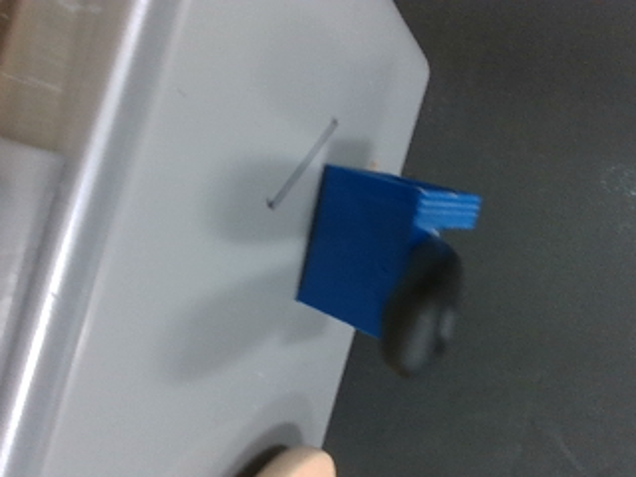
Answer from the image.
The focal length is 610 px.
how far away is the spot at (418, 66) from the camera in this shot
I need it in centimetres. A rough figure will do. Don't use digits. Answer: twenty-seven centimetres
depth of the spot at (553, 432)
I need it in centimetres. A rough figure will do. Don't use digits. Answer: thirty-seven centimetres
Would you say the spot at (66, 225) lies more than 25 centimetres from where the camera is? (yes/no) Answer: no
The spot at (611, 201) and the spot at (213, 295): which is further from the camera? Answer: the spot at (611, 201)
